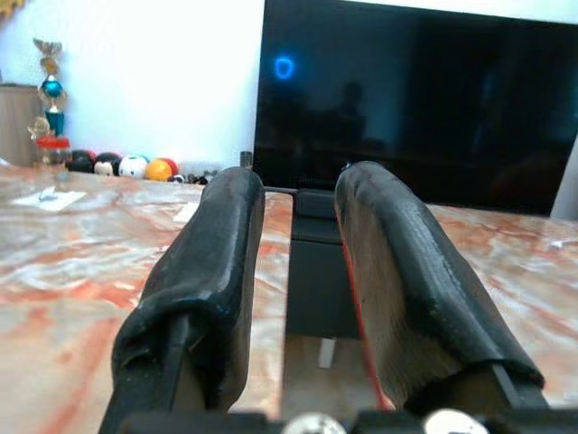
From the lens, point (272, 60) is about 117 centimetres away.
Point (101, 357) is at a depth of 31 centimetres.
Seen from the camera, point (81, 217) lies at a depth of 62 centimetres.
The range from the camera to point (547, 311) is 44 centimetres.
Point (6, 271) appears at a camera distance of 43 centimetres.
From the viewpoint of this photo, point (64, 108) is 141 centimetres away.
